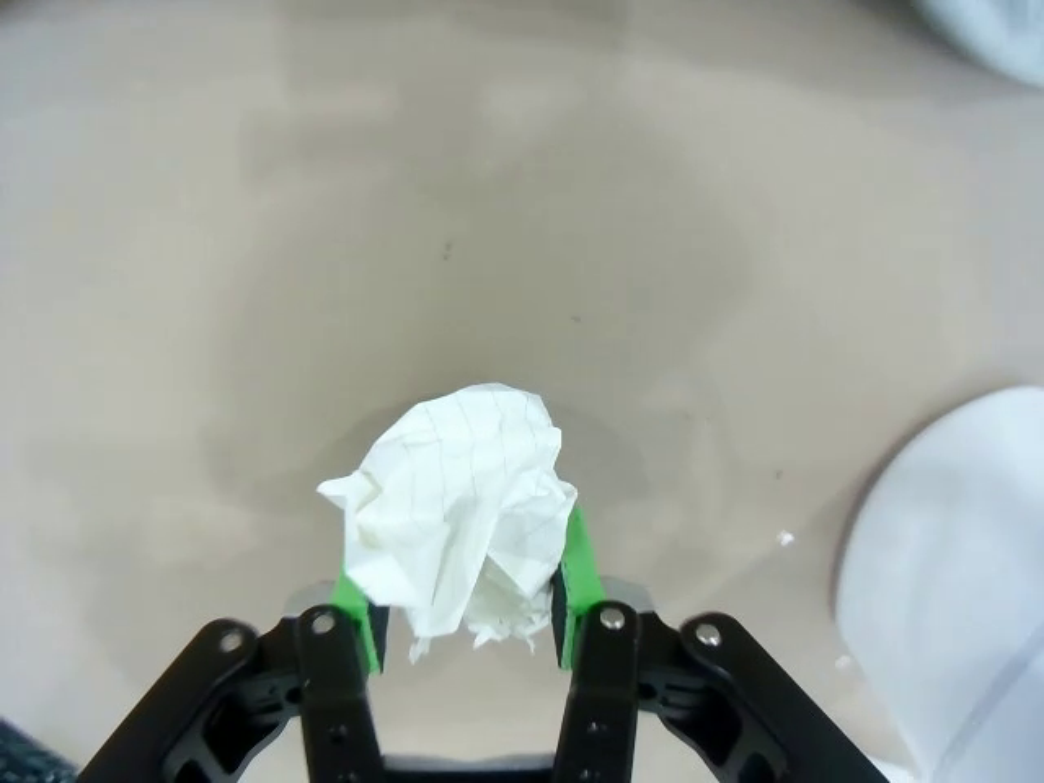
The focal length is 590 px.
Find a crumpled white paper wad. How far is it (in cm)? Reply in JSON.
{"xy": [460, 522], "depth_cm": 11.5}
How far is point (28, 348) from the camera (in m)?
0.131
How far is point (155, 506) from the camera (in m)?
0.159
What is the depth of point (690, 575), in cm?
19.4
